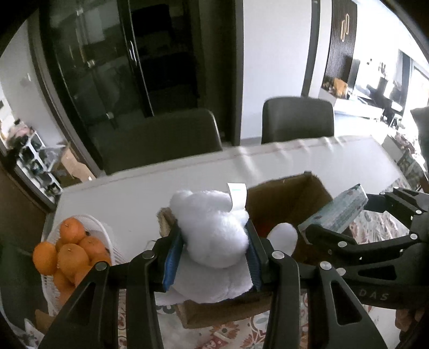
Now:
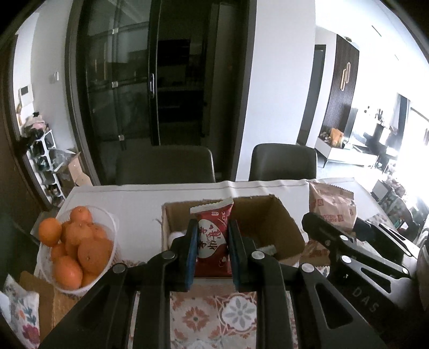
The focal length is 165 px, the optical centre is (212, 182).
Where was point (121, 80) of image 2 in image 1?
[99, 59]
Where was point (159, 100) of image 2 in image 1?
[144, 69]
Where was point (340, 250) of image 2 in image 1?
on the gripper
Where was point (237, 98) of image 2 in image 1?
[232, 52]
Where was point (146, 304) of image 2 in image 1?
on the gripper
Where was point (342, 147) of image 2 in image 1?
[347, 98]
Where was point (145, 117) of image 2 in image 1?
[132, 89]
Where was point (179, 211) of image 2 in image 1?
hidden
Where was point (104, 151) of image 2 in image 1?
[96, 135]
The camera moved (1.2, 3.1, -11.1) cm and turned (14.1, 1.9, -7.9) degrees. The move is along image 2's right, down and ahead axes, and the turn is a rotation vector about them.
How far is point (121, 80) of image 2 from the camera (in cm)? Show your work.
Same point in image 1: (99, 59)
Lens distortion: too large to triangulate
Estimated depth ≈ 101.8 cm
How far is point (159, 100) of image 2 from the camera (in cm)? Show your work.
Same point in image 1: (144, 69)
Lens distortion: too large to triangulate
Estimated depth ≈ 126.1 cm
